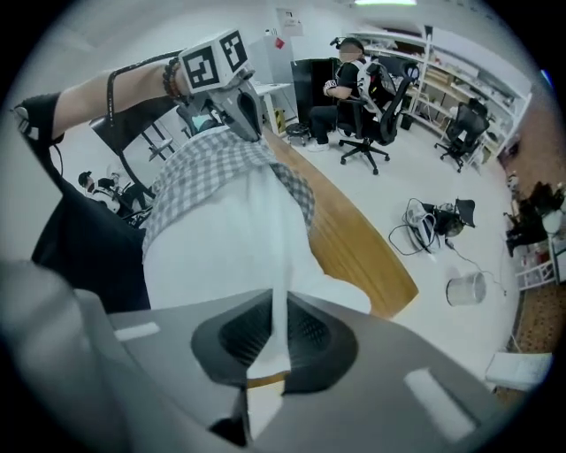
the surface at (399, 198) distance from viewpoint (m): 1.07
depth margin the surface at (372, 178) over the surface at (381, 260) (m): 0.98
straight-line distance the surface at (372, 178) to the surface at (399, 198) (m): 0.35
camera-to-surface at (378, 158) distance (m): 1.35
